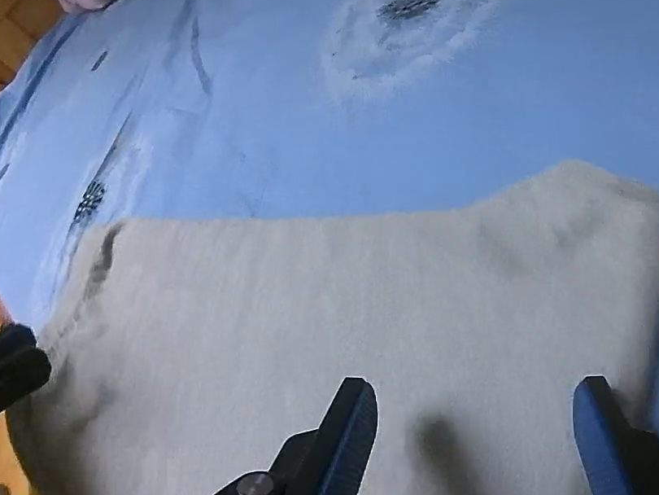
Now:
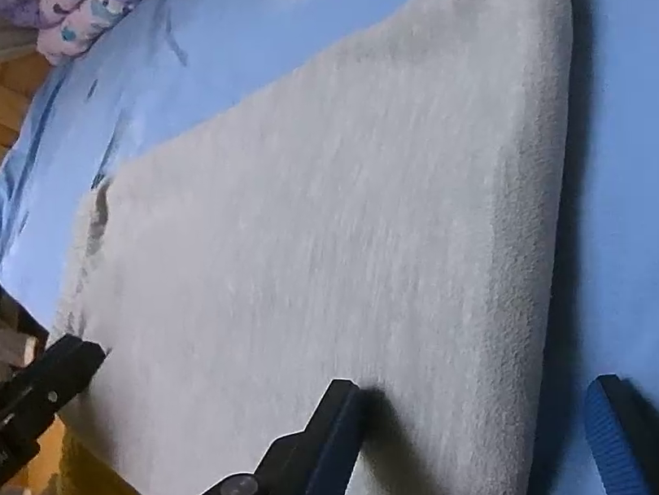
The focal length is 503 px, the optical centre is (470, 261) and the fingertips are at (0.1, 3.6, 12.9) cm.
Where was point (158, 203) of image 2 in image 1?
[172, 288]
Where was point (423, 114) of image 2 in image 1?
[505, 346]
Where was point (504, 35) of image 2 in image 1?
[603, 291]
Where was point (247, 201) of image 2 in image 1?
[289, 367]
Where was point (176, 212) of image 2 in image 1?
[194, 316]
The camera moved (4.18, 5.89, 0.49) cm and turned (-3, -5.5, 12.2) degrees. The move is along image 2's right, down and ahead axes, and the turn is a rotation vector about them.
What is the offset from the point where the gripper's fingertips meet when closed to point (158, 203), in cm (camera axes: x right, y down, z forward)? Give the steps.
Same point in image 1: (172, 288)
Lens distortion: too large to triangulate
Estimated depth ~ 21.2 cm
Right of the camera ~ -15.4 cm
Down from the camera ~ -2.8 cm
From the fingertips = (right, down, depth) - fingertips = (-15.4, -2.8, 21.2) - (0.1, 3.6, 12.9) = (-15.5, -6.4, 8.3) cm
Between the fingers? no
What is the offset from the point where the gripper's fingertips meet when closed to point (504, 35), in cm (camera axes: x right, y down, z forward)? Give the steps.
Same point in image 1: (603, 291)
Lens distortion: too large to triangulate
Estimated depth ~ 13.6 cm
Right of the camera ~ 1.0 cm
Down from the camera ~ -6.6 cm
From the fingertips = (right, down, depth) - fingertips = (1.0, -6.6, 13.6) - (0.1, 3.6, 12.9) = (0.9, -10.2, 0.7) cm
Between the fingers? no
